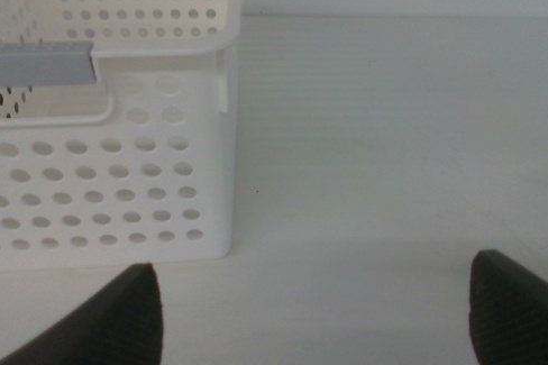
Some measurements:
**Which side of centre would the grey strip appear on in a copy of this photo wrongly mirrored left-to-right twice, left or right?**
left

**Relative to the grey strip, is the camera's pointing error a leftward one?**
no

